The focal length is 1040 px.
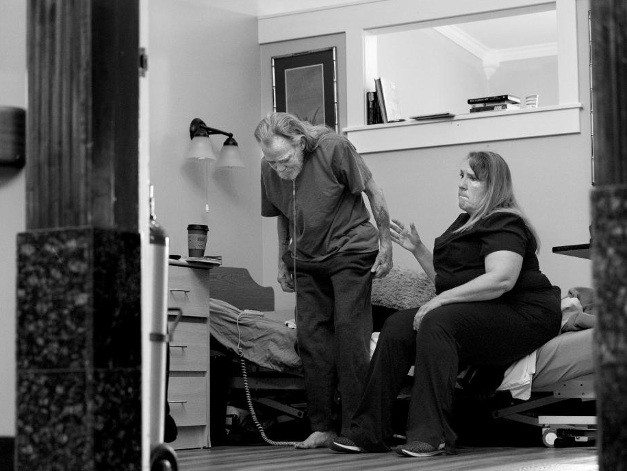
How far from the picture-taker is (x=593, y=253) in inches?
67.6

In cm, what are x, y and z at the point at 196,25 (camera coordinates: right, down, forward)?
(-63, -113, 559)

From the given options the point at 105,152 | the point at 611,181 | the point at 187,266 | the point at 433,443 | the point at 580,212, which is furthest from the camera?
the point at 580,212

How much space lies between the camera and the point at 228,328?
4.43 metres

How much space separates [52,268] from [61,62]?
41 cm

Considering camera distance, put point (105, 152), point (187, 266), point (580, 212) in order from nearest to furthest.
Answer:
1. point (105, 152)
2. point (187, 266)
3. point (580, 212)

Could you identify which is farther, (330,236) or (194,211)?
(194,211)

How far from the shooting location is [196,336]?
166 inches

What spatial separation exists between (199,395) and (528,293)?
4.55 ft

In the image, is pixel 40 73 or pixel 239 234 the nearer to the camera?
pixel 40 73

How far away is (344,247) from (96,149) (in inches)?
80.5

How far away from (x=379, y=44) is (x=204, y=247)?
2686 millimetres

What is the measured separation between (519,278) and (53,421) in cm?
221

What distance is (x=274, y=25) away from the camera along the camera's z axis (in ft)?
20.0

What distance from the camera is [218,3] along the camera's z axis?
19.0 feet

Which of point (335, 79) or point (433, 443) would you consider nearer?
point (433, 443)

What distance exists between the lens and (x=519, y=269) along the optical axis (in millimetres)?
3702

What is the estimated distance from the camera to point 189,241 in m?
4.74

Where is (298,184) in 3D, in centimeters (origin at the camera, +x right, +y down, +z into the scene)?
(-6, -20, 411)

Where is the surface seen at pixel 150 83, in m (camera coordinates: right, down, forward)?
(-0.81, -0.76, 5.20)

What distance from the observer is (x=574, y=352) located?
3.77m

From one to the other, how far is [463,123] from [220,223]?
4.65ft

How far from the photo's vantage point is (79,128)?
201 cm
